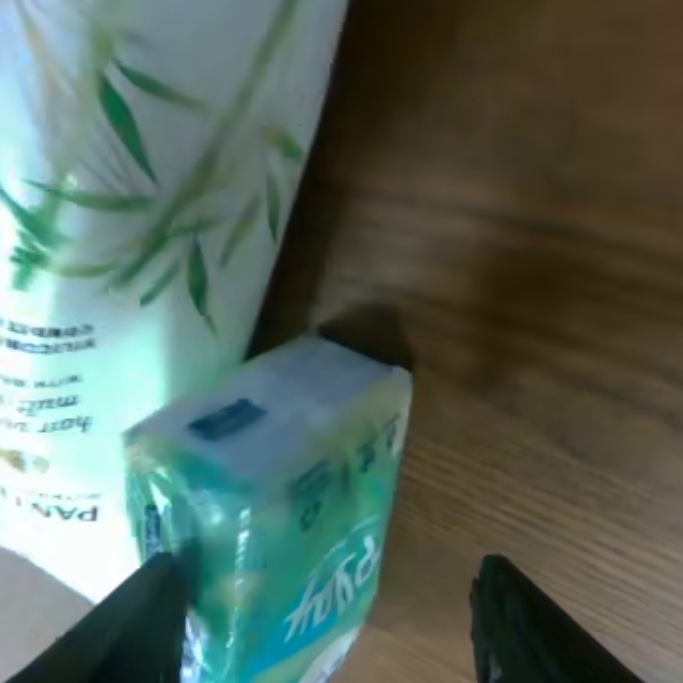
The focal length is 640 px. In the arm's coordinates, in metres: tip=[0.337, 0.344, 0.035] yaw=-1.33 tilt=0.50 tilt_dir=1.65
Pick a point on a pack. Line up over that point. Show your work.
Pack: pixel (281, 522)
Where the gripper would land: (350, 554)
Error right in the image ≈ -0.004 m
Error up in the image ≈ 0.013 m
Image right, in the arm's axes = (cos(yaw), sin(yaw)) = (cos(-1.33), sin(-1.33)) = (0.238, -0.971)
Image up, in the arm's axes = (-sin(yaw), cos(yaw)) = (0.971, 0.238)
Move = error right × image right + error up × image up = -0.004 × (0.238, -0.971) + 0.013 × (0.971, 0.238) = (0.012, 0.007) m
New position = tip + move = (0.337, 0.344) + (0.012, 0.007) = (0.349, 0.351) m
Distance to move = √(0.012² + 0.007²) = 0.014 m
Already lined up (within 0.02 m)? 0.014 < 0.02, so yes
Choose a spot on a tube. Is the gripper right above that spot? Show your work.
Tube: pixel (123, 259)
Where the gripper would land: (350, 554)
Error right in the image ≈ -0.035 m
Error up in the image ≈ 0.045 m
Image right, in the arm's axes = (cos(yaw), sin(yaw)) = (cos(-1.33), sin(-1.33)) = (0.238, -0.971)
Image up, in the arm's axes = (-sin(yaw), cos(yaw)) = (0.971, 0.238)
Move = error right × image right + error up × image up = -0.035 × (0.238, -0.971) + 0.045 × (0.971, 0.238) = (0.035, 0.045) m
New position = tip + move = (0.337, 0.344) + (0.035, 0.045) = (0.372, 0.389) m
Distance to move = √(0.035² + 0.045²) = 0.057 m
Lined up (within 0.02 m)? 0.057 ≥ 0.02, so no
